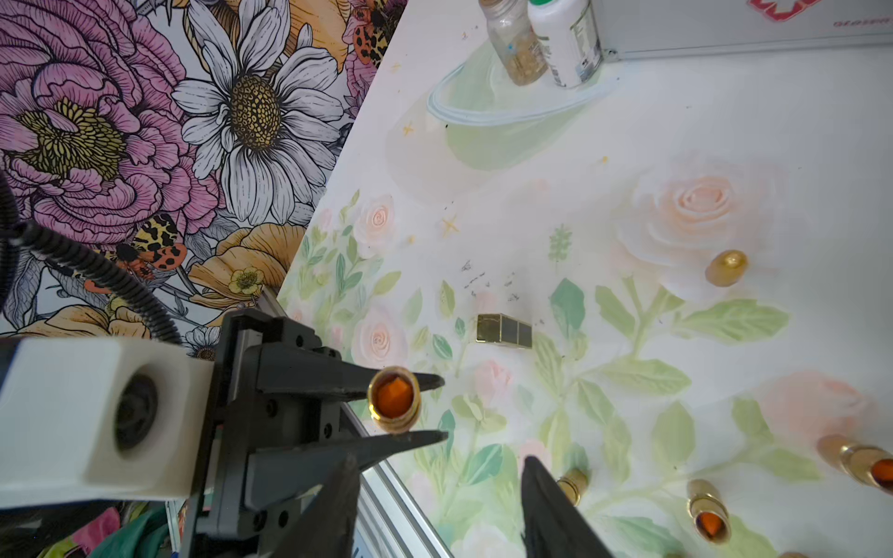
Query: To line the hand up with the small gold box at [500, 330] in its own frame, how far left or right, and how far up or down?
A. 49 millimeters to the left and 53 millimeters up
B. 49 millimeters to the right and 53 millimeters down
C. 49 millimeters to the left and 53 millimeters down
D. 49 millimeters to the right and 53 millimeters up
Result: B.
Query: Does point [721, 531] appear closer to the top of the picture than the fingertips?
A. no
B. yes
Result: A.
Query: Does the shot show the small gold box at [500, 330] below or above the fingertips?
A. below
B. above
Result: B.
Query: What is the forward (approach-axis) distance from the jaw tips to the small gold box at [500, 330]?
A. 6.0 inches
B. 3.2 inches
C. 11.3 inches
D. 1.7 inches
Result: A.
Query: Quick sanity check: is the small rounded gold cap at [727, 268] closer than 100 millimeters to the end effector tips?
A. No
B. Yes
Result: A.
